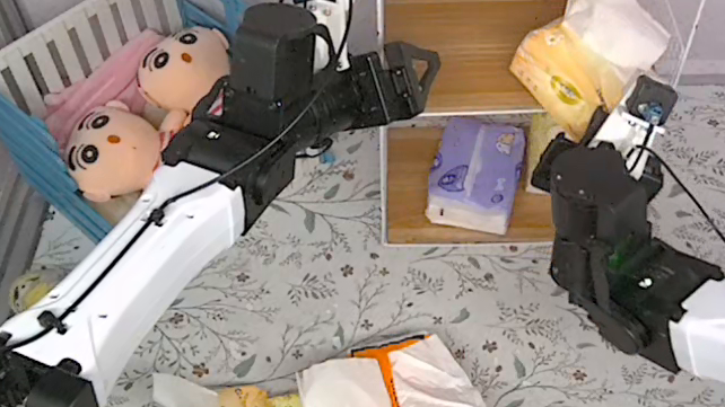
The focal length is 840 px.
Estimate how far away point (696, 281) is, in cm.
62.6
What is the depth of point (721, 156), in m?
1.16
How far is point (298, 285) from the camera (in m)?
1.02
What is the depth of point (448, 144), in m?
1.10
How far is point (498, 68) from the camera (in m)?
0.90
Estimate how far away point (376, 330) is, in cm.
98.8
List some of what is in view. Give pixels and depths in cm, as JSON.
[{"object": "blue white toy crib", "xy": [20, 78], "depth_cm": 100.6}]
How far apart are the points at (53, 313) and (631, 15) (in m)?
0.59
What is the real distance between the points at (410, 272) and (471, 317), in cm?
9.5
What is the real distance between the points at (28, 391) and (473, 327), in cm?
58.9
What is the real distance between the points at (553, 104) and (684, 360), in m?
0.32
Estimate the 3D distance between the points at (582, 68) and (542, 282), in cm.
31.5
